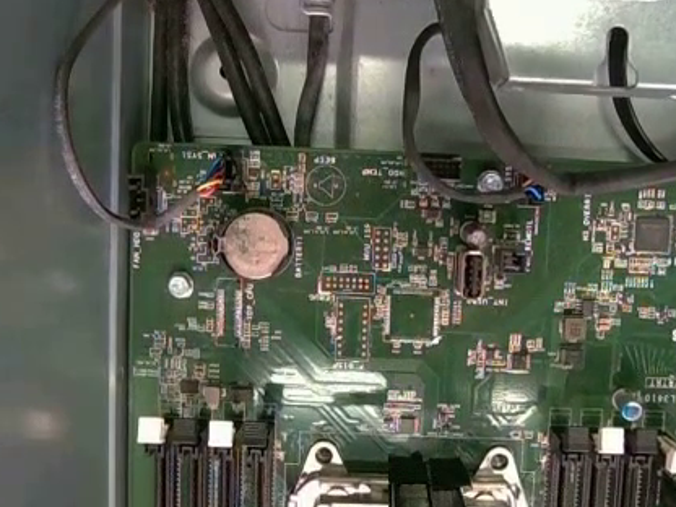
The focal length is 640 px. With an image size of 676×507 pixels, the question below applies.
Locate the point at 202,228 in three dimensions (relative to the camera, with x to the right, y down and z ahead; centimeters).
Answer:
(-4.2, -0.8, 20.3)

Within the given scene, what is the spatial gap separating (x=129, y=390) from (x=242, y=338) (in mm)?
40

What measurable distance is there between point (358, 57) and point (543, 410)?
12.9 cm

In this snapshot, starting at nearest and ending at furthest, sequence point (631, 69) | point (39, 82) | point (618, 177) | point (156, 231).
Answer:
1. point (631, 69)
2. point (39, 82)
3. point (618, 177)
4. point (156, 231)

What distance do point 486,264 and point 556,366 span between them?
4.0 centimetres

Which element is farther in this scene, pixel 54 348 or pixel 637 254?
pixel 637 254

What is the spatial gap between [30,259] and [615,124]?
176mm

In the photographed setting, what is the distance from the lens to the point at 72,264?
176mm

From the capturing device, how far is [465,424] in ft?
0.669

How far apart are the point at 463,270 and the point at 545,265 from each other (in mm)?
30

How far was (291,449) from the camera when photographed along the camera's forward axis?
0.209m

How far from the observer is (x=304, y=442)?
208 mm

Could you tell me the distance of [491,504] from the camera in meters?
0.196

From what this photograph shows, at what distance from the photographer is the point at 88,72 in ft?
0.581

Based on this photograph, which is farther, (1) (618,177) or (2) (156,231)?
(2) (156,231)

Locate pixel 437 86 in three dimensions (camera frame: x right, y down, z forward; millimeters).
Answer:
(33, -55, 208)

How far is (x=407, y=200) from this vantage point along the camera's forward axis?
0.198m

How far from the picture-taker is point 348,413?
20.6 cm

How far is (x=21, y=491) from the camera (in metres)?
0.157

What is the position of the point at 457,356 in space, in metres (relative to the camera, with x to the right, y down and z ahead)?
(0.038, 0.033, 0.202)

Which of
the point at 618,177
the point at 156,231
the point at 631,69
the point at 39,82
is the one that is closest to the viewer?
the point at 631,69

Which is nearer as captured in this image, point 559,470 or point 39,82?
point 39,82
